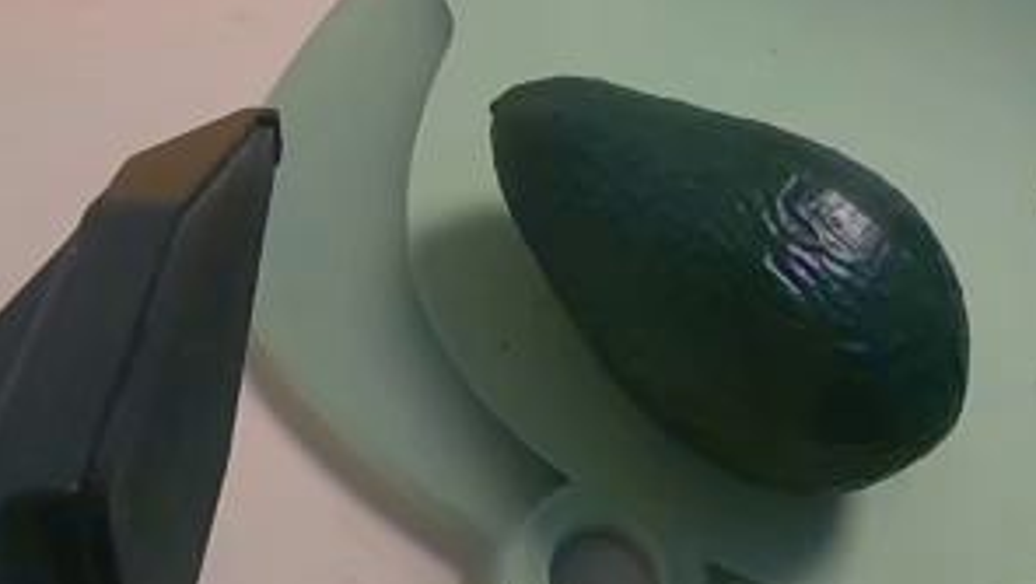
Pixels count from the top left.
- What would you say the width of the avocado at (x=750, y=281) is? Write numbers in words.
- Five centimetres
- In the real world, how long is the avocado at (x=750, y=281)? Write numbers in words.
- Nine centimetres
